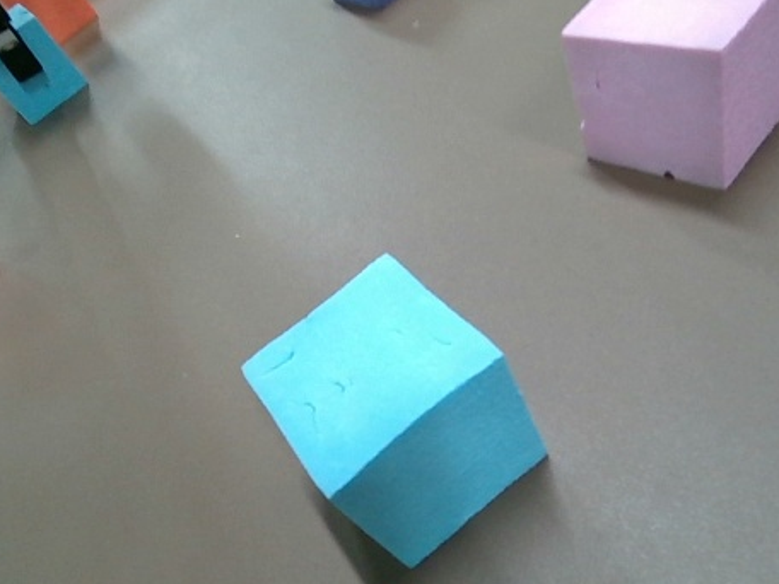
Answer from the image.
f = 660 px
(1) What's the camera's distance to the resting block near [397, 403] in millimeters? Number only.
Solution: 179
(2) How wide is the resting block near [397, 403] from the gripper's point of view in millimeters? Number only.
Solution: 60
